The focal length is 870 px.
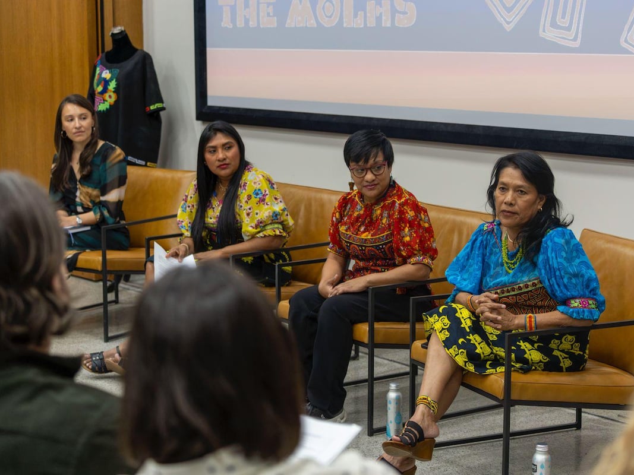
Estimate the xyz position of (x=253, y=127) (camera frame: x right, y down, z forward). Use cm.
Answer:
(-41, -71, 564)

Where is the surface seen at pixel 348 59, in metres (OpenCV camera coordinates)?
(0.18, -1.02, 4.99)

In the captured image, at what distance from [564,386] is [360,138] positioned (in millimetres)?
1379

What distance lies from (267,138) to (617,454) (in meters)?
4.65

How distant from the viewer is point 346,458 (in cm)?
115

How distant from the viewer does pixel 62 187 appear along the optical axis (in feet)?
17.0

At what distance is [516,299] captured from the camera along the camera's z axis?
129 inches

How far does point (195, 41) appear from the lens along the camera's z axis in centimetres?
593

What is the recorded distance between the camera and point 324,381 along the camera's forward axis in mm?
3674

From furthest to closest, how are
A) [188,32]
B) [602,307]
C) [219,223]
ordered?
1. [188,32]
2. [219,223]
3. [602,307]

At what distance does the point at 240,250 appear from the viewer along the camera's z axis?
4.34m

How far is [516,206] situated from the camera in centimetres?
322

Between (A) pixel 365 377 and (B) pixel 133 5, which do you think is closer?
(A) pixel 365 377

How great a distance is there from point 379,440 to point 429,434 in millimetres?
516

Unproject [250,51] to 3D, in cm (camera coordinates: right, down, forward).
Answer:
(-43, -119, 558)

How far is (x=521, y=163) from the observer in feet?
10.5

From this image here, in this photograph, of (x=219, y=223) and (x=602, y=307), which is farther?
(x=219, y=223)

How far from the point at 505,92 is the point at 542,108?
0.73 ft

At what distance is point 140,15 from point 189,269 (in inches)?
223

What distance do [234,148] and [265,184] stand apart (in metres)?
0.24

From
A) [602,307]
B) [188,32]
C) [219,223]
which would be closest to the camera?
[602,307]

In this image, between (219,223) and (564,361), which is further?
(219,223)

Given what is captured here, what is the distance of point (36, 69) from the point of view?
6465 millimetres
